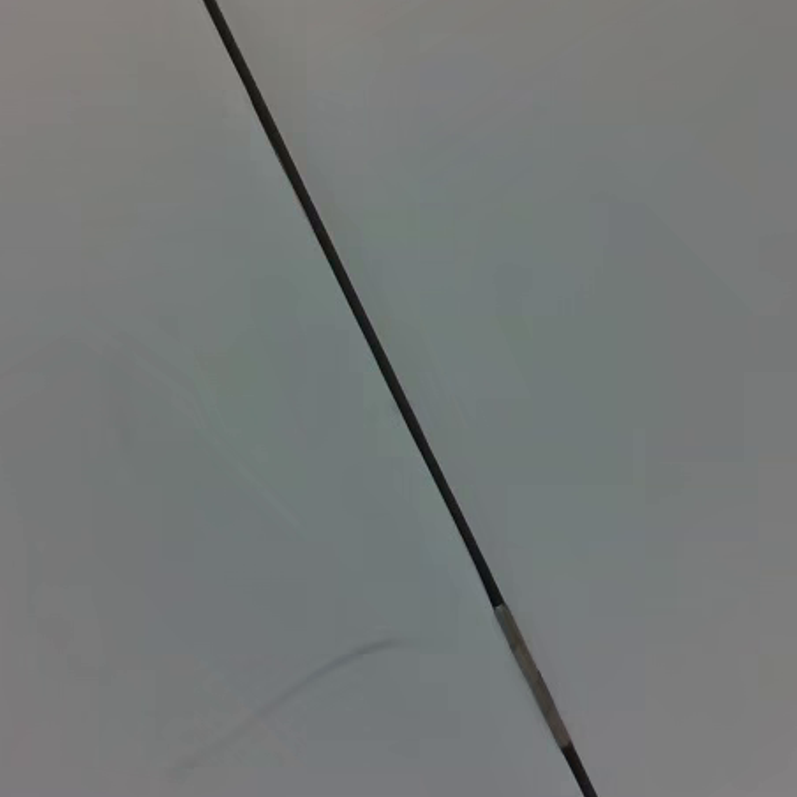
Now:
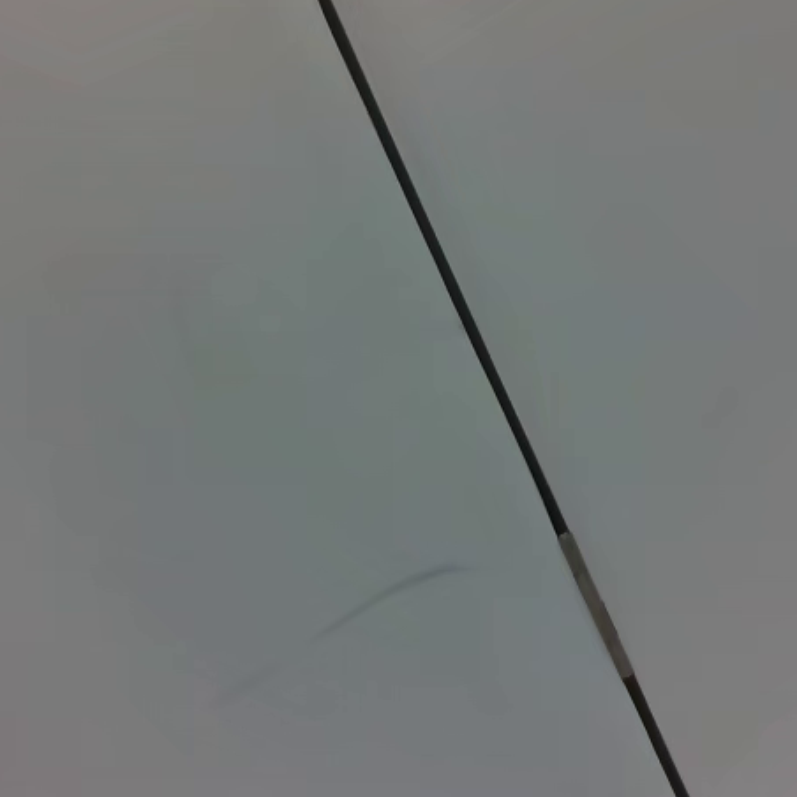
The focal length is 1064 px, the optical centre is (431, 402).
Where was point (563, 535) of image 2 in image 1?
[499, 607]
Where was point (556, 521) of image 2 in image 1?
[492, 593]
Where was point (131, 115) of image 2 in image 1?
[68, 206]
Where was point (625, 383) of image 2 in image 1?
[554, 457]
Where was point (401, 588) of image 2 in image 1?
[341, 663]
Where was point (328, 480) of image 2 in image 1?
[267, 558]
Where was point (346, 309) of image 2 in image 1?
[282, 390]
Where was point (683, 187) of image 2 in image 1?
[604, 268]
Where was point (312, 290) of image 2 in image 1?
[249, 372]
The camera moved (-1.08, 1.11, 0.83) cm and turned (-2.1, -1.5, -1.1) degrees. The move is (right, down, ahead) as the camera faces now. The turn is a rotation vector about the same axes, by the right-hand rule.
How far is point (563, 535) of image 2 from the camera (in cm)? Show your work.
In image 1: (499, 607)
Lens distortion: small
Without the rotation = (499, 607) rotated by (2.1, 1.5, 1.1) degrees = (523, 569)
Parallax in x = 523 - 563 = -40 px
Pixels from centre = 523 - 431 = 92 px
Depth = (focal length · move right - pixels from centre · move ahead) / parallax = (1064 · (-1.08) - 92 · 0.83) / (-40) = (-1149.12 - 76.36) / (-40) = -1225.48 / (-40) = 30.6 cm
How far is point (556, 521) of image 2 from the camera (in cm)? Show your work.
In image 1: (492, 593)
Lens distortion: small
Without the rotation = (492, 593) rotated by (2.1, 1.5, 1.1) degrees = (516, 555)
Parallax in x = 516 - 556 = -40 px
Pixels from centre = 516 - 431 = 85 px
Depth = (focal length · move right - pixels from centre · move ahead) / parallax = (1064 · (-1.08) - 85 · 0.83) / (-40) = (-1149.12 - 70.55) / (-40) = -1219.67 / (-40) = 30.5 cm
